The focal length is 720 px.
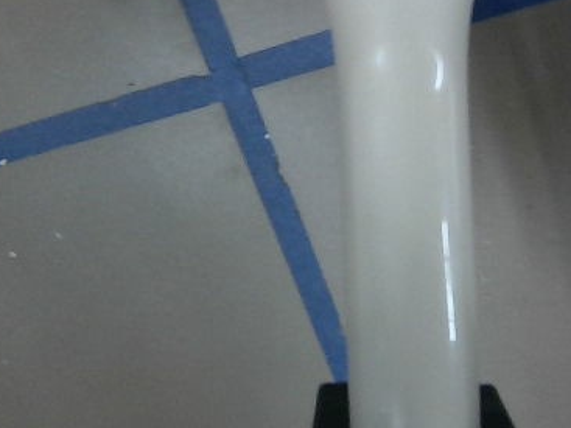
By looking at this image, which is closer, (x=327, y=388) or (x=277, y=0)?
(x=327, y=388)

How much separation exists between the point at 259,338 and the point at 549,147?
0.11 meters

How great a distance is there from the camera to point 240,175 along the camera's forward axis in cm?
22.2

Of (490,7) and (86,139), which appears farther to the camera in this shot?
(86,139)

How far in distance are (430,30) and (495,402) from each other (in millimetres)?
77

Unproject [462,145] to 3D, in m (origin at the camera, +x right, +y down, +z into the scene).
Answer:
(0.030, -0.012, 0.121)

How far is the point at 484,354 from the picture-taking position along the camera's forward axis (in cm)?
23.5

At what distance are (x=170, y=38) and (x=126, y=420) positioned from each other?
145mm

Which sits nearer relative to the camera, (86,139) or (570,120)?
(570,120)

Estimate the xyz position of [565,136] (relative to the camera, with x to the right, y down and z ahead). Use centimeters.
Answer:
(7.9, -2.2, 19.8)

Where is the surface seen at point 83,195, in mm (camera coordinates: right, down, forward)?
(-64, -6, 235)

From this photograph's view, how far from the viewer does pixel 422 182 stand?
119mm

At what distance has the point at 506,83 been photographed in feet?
0.64

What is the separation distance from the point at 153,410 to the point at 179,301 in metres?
0.05

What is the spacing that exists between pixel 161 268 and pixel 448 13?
152 millimetres

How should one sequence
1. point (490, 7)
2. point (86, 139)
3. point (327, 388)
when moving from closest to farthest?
1. point (327, 388)
2. point (490, 7)
3. point (86, 139)

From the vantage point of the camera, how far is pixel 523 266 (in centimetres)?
21.8

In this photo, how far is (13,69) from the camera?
0.22 metres

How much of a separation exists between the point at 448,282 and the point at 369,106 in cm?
3.3

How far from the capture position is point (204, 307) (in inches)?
9.71

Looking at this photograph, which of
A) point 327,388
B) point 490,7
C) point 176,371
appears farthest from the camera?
point 176,371

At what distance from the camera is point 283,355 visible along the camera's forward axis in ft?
0.82

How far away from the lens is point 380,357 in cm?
12.6
